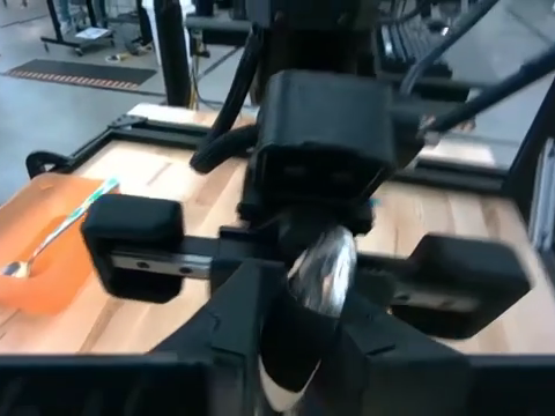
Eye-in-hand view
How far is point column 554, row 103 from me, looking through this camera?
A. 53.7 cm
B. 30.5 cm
A
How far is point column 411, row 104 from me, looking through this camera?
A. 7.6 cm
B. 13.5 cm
B
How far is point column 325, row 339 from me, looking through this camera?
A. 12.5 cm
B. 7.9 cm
B
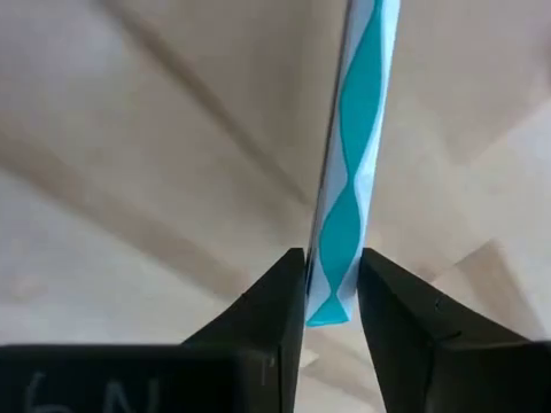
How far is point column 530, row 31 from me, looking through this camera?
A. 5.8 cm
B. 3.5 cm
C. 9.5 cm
C
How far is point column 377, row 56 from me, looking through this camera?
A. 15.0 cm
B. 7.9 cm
B
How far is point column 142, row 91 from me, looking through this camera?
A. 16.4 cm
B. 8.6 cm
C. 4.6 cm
B
